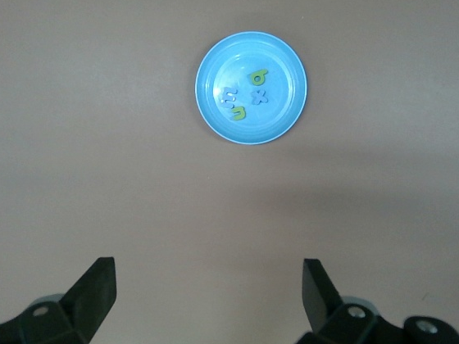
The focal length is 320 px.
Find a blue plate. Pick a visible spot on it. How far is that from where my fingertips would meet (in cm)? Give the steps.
Where the fingertips would meet: pixel (208, 276), depth ≈ 16.4 cm
Blue plate: pixel (251, 83), depth ≈ 58.3 cm
Ahead = object depth − fingertip depth = 58.3 − 16.4 = 41.9 cm
Right of the fingertips ≈ 5.1 cm
Down from the fingertips ≈ -19.7 cm
Straight-line distance = √(ahead² + right² + down²) = √(41.9² + 5.1² + (-19.7)²) = 46.6 cm
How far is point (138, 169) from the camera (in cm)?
61.7
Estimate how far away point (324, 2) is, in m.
0.568
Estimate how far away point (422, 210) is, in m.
0.613
